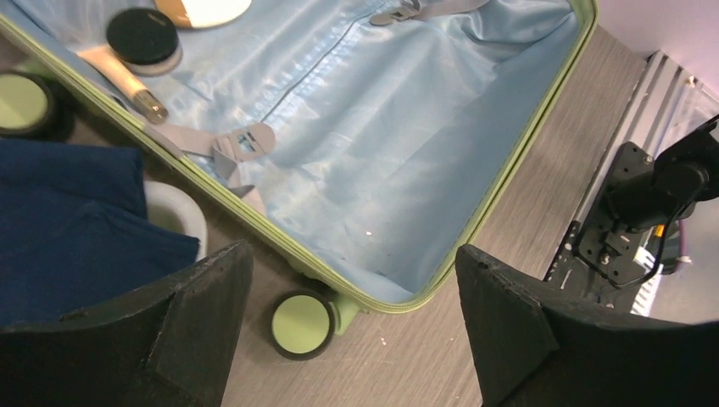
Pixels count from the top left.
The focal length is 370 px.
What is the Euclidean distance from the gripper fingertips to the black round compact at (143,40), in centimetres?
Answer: About 33.4 cm
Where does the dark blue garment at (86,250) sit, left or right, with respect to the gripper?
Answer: Left
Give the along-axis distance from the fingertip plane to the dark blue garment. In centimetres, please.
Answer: About 3.3 cm
